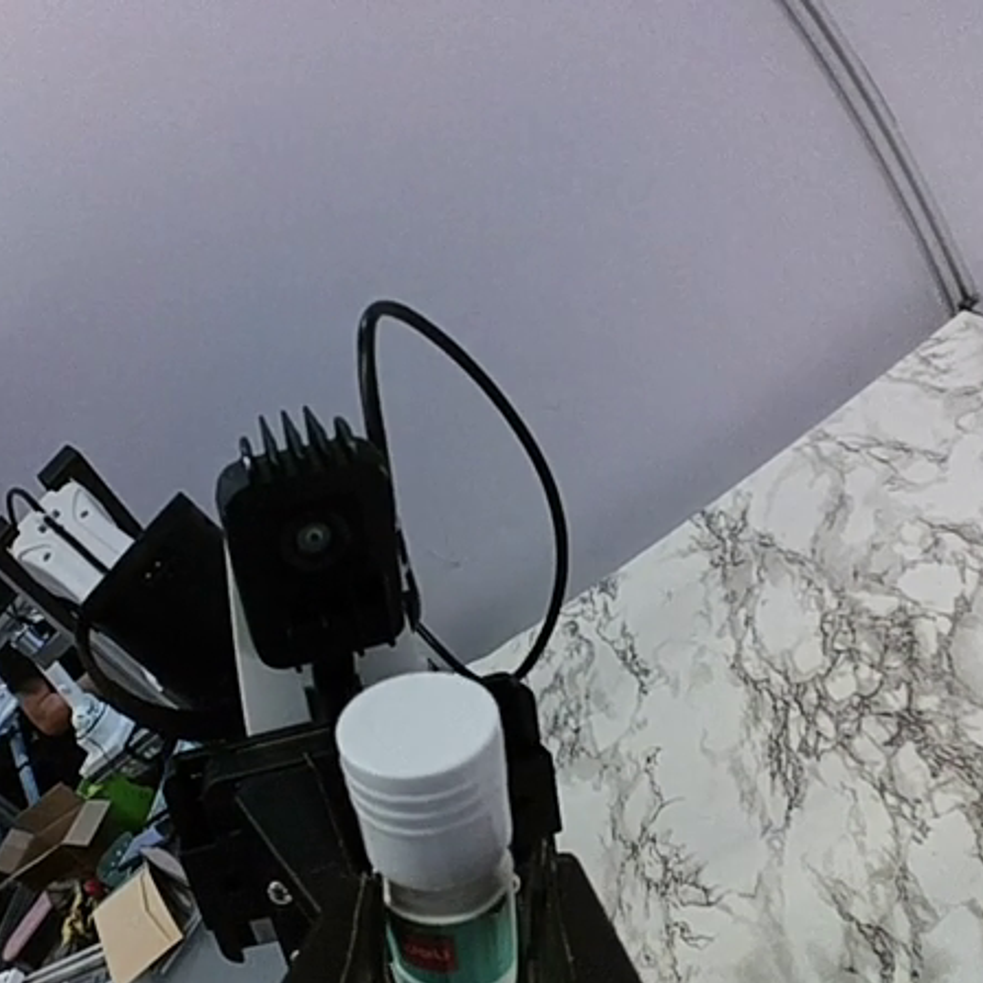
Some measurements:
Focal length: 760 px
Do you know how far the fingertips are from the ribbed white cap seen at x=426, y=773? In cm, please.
2.8

